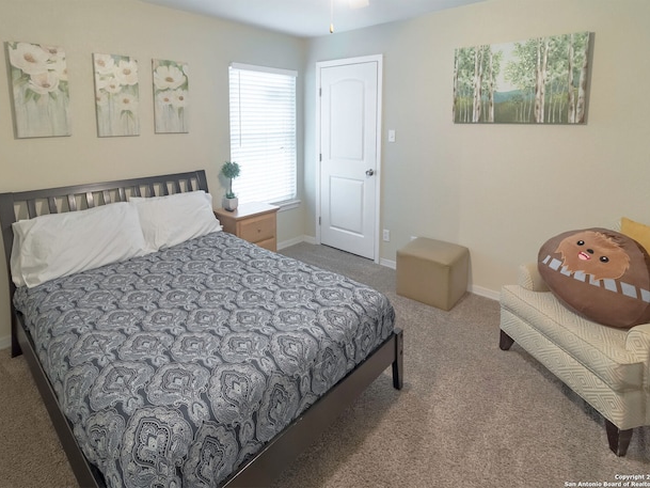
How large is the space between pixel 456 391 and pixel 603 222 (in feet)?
5.49

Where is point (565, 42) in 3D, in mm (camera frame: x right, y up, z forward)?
(1655, 1391, 2977)

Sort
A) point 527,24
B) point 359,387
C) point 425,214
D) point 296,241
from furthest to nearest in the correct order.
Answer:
point 296,241 → point 425,214 → point 527,24 → point 359,387

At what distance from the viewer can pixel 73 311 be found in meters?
2.15

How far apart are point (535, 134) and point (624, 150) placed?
0.59 meters

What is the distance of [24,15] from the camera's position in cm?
269

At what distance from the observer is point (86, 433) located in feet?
4.87

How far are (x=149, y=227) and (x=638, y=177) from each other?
3.36 m

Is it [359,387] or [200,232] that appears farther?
[200,232]

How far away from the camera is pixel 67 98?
294 cm

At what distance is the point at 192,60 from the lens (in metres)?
3.69

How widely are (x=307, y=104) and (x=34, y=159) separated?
2.83 meters

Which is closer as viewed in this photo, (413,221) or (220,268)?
(220,268)

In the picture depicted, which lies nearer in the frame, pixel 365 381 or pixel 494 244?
pixel 365 381

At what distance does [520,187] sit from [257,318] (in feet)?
7.98

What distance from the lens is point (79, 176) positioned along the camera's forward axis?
3.10 meters

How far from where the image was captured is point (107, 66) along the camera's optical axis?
311 centimetres

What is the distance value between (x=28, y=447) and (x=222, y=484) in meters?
1.22

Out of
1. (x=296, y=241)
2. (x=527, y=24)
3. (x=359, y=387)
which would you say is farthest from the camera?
(x=296, y=241)

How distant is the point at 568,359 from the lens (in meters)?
2.24

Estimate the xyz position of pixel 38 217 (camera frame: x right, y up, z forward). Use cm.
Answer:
(-181, 17, 270)

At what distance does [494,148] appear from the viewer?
3483 mm

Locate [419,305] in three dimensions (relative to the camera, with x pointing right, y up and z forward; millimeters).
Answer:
(789, -514, 3577)
